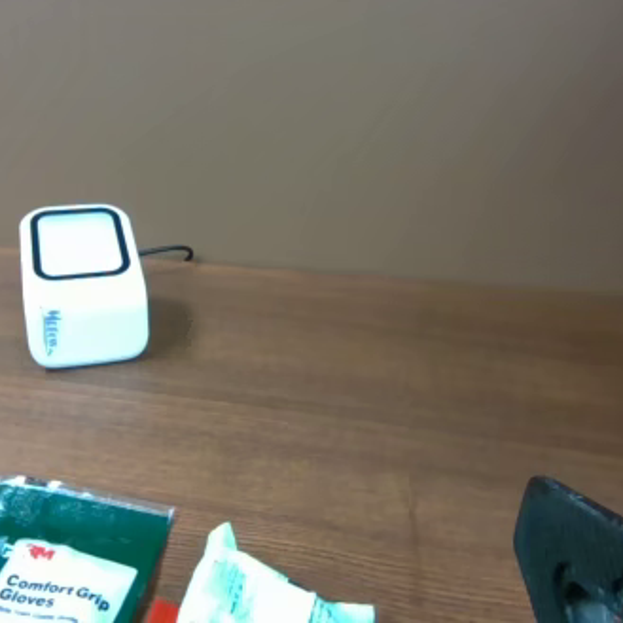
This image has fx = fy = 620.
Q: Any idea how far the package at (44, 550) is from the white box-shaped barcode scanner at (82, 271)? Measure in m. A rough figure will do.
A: Estimated: 0.21 m.
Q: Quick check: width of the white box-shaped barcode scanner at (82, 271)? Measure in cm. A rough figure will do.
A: 9 cm
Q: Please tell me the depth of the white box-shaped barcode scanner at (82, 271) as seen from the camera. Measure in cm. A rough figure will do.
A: I'd say 45 cm.
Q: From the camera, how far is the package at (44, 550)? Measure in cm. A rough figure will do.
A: Looks like 29 cm.
